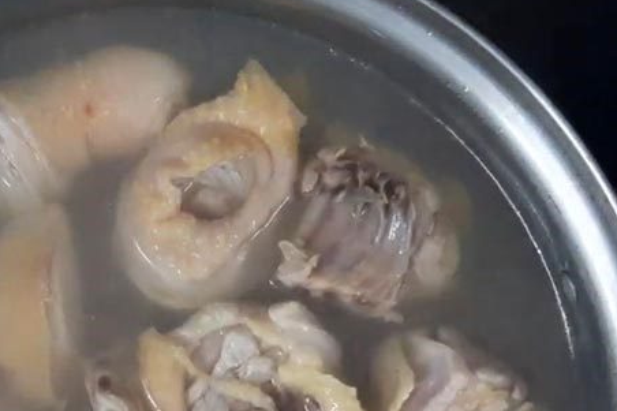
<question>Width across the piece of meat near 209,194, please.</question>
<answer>0.044 m.</answer>
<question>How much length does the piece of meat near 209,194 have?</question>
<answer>0.076 m.</answer>
